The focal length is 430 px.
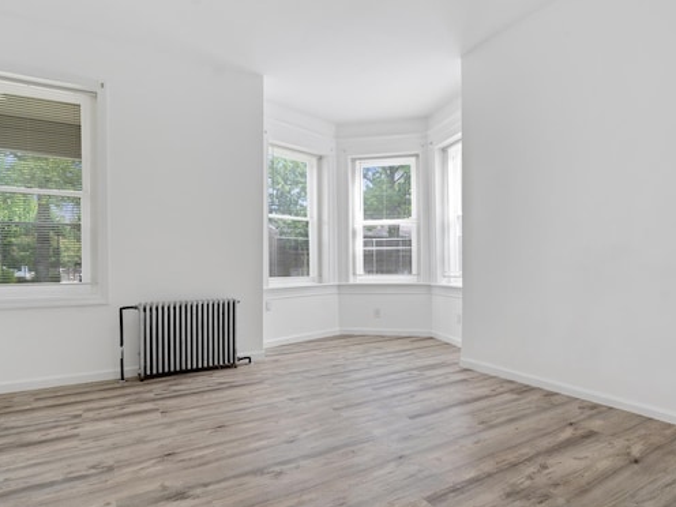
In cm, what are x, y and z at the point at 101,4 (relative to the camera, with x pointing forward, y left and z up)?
(330, 175, 185)

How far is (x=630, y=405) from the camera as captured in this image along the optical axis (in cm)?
263

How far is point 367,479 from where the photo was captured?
191cm

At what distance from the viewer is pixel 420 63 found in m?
4.12

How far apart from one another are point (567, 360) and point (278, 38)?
3.51 m

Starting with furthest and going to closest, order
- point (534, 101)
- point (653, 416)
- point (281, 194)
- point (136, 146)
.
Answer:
point (281, 194) > point (136, 146) > point (534, 101) > point (653, 416)

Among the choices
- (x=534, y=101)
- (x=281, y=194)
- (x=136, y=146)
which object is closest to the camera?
(x=534, y=101)

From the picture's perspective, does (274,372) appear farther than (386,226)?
No

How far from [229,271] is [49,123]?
1930 mm

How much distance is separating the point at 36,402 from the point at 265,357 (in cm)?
191

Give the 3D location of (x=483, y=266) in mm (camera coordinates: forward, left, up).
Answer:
(3781, -1324, -119)

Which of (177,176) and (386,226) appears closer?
(177,176)

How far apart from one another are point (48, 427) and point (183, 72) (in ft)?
10.1

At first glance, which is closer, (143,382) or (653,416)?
(653,416)

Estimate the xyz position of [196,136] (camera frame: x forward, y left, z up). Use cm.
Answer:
(413, 132, 110)

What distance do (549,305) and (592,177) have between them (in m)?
0.99

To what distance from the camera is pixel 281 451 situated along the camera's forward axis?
7.32ft

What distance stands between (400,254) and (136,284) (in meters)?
3.25

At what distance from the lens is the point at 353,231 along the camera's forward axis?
232 inches

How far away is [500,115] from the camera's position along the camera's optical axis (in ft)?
11.8

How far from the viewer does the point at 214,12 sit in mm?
3365

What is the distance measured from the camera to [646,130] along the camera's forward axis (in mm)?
2548

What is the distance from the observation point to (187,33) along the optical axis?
145 inches
